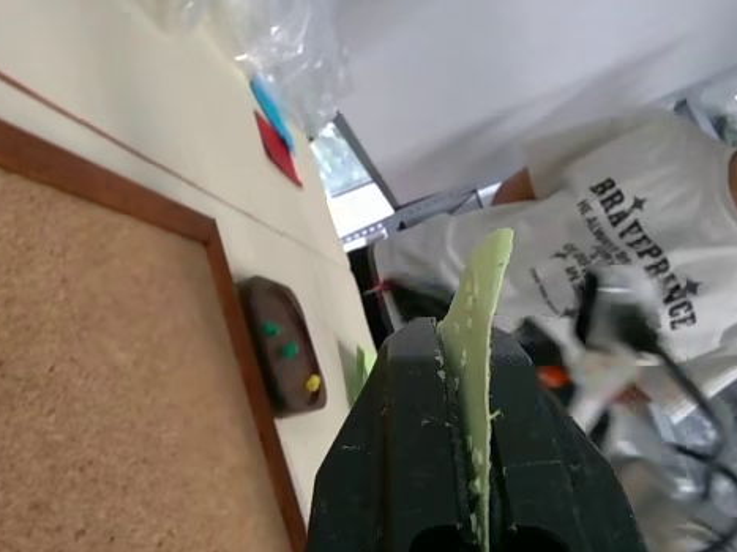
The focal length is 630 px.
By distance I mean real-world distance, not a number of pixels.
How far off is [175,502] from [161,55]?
0.919ft

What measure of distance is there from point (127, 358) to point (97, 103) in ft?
0.45

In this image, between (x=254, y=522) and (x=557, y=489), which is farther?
(x=254, y=522)

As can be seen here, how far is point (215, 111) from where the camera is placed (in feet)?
1.49

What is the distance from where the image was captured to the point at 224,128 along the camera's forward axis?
0.46 meters

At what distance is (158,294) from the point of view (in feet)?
0.88

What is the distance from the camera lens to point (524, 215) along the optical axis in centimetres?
96.4

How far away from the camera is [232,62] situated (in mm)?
498

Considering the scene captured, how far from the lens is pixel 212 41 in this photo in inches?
18.70

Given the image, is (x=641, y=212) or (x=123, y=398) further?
(x=641, y=212)

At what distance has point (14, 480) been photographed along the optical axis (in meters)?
0.16

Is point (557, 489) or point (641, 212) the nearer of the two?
point (557, 489)

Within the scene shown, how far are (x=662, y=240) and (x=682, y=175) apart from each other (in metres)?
0.10

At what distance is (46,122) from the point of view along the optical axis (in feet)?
0.82

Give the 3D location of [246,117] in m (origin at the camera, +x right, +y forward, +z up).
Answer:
(-0.099, 0.521, 0.130)

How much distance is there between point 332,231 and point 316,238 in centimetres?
7.7

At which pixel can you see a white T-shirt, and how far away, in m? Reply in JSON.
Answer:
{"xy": [701, 208], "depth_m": 0.893}

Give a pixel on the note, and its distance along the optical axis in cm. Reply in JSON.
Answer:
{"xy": [482, 387], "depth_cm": 7.1}

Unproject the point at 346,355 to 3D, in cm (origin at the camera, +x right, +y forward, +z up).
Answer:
(-1.9, 55.8, -7.1)
